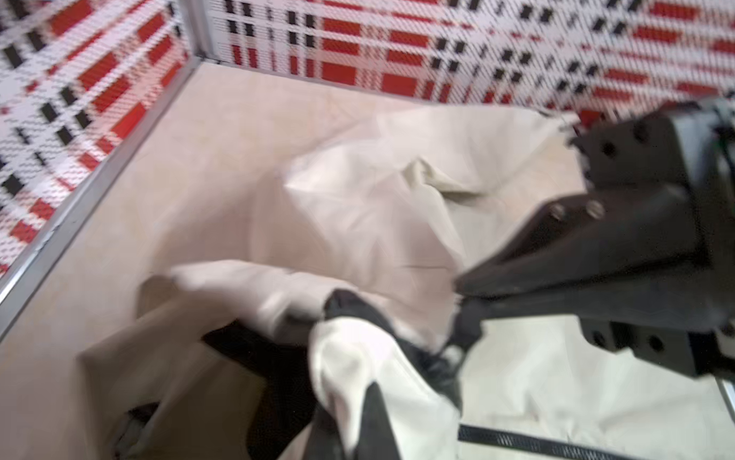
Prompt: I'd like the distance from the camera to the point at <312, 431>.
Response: 8.0 cm

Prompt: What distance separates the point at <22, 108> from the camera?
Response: 35.9 cm

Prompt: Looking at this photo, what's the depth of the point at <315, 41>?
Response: 61.0 cm

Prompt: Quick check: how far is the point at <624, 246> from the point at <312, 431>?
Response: 11.9 cm

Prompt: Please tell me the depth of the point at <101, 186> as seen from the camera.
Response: 43.5 cm

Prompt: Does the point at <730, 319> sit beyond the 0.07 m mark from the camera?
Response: Yep

